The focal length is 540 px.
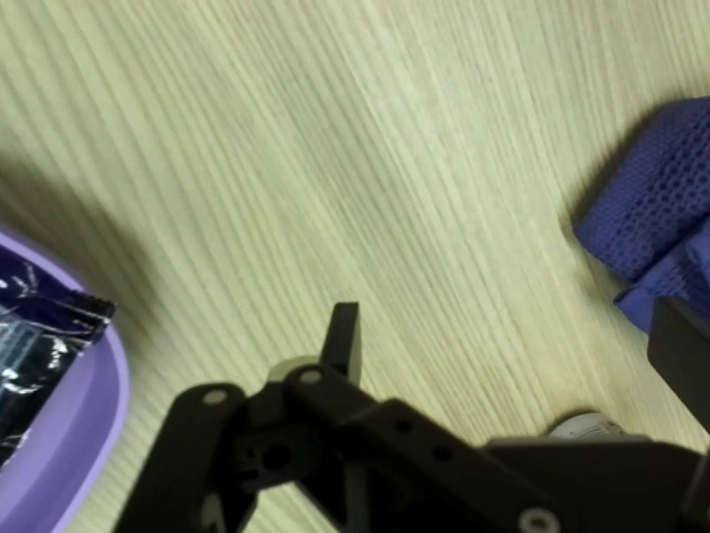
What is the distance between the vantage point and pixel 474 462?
0.261ft

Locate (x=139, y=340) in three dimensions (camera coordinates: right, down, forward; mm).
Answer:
(-87, 30, 230)

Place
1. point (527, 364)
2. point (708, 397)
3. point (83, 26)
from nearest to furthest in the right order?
1. point (708, 397)
2. point (83, 26)
3. point (527, 364)

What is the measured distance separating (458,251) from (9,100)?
0.180 meters

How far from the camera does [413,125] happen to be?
0.224 metres

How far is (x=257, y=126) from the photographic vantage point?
0.211m

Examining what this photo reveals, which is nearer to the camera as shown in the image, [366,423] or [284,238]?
[366,423]

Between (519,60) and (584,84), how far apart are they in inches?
1.38

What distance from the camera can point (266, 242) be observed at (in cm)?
22.7

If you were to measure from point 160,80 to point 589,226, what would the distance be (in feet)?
0.622

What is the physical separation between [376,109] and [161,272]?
10.8 cm

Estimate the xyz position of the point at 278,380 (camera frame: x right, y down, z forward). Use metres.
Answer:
(-0.017, 0.025, 0.121)

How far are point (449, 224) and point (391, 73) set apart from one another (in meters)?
0.071

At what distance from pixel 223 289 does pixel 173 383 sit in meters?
0.047

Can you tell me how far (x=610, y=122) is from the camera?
0.796 feet

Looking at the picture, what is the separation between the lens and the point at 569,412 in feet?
0.983

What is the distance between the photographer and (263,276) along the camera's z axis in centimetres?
23.2

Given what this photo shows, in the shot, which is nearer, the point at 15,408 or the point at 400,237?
the point at 15,408

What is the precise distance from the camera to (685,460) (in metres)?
0.085

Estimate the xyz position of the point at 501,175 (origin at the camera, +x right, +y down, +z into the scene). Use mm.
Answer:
(67, -42, 240)

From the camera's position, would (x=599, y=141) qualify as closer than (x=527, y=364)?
Yes

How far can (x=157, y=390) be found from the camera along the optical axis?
24.0cm

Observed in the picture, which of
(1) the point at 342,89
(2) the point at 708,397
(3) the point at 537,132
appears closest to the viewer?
(2) the point at 708,397
